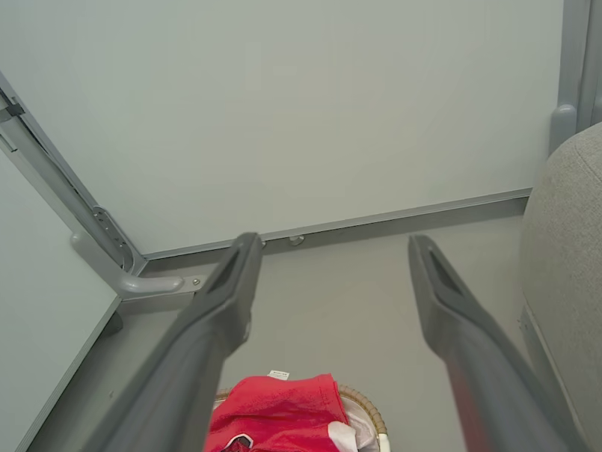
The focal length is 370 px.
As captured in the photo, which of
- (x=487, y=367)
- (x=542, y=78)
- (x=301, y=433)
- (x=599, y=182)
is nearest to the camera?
(x=487, y=367)

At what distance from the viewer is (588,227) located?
294 mm

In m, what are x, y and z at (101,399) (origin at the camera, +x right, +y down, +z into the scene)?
(-0.385, 0.335, 0.726)

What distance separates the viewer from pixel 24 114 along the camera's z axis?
71.2cm

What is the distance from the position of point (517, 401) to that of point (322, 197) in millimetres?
699

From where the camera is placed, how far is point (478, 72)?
1.838 ft

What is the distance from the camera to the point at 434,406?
0.51 meters

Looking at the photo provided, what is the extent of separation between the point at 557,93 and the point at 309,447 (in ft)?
2.08

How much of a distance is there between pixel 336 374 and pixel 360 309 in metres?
0.13

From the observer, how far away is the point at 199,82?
0.64m

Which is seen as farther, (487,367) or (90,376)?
(90,376)

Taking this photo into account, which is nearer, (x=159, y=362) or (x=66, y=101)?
(x=159, y=362)

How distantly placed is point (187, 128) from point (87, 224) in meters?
0.34

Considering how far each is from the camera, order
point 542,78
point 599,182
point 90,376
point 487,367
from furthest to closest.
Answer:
point 90,376 → point 542,78 → point 599,182 → point 487,367

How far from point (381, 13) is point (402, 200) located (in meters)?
0.34

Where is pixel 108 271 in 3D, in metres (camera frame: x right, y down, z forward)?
(-0.403, 0.095, 0.785)

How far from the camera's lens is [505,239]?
69.3 cm

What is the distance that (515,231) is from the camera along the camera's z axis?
697mm

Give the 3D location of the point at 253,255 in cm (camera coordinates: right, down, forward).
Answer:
(-1.3, 0.8, 10.2)

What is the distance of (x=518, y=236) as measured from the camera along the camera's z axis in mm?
686

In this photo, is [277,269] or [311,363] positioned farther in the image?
[277,269]

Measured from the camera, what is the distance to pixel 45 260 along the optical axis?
0.68 metres

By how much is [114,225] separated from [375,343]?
25.52 inches
